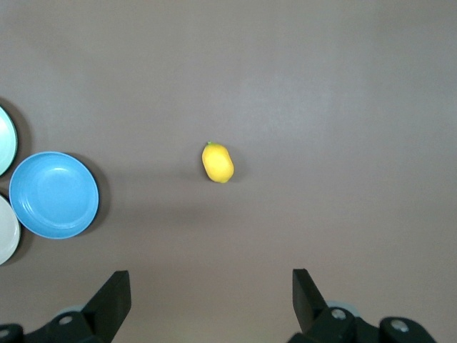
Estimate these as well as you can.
> Distance, please: fingertips to the yellow lemon. In millimetres, please.
424 millimetres
